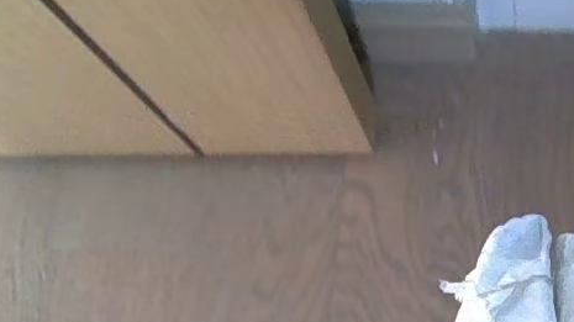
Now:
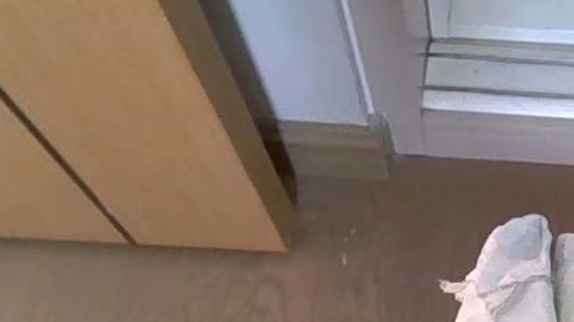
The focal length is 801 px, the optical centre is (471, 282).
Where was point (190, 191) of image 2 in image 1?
[270, 96]
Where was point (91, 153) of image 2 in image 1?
[158, 62]
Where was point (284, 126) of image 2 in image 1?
[357, 7]
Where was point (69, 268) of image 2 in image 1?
[133, 184]
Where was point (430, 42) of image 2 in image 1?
out of view
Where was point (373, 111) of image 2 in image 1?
out of view
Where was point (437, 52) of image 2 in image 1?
out of view
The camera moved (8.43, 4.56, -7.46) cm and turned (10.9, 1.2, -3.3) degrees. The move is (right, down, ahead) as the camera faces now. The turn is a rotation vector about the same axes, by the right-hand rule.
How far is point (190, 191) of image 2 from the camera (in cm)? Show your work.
In image 1: (270, 96)
Lens distortion: small
With the camera's turn undone = (270, 96) rotated by (-10.9, -1.2, 3.3) degrees = (264, 240)
Disparity in x = 264 - 190 = 74 px
Pixels from centre = 264 - 471 = -207 px
Depth = (focal length · move right - pixels from centre · move ahead) / disparity = (801 · 8.43 - (-207) · (-7.46)) / 74 = (6752.43 - 1544.22) / 74 = 5208.21 / 74 = 70.4 cm
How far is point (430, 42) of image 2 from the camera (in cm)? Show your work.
In image 1: out of view, so can't triangulate
Depth by eye ≈ 84.4 cm
